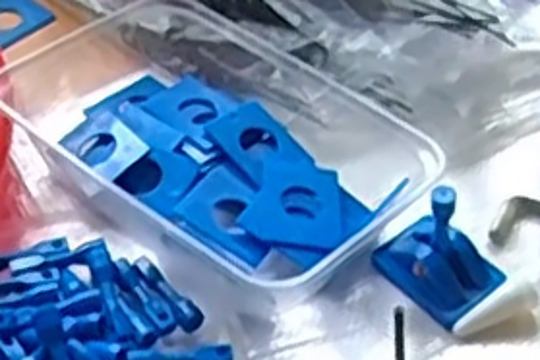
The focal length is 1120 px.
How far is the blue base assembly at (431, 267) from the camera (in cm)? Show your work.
Endpoints: (410, 226), (484, 300)
Physical span ≈ 4.0 cm
Span in the image = √((484 - 410)² + (300 - 226)²) = 105 px
Distance = focal length × physical span / span in the image = 1120 × 4.0 / 105 = 42.7 cm
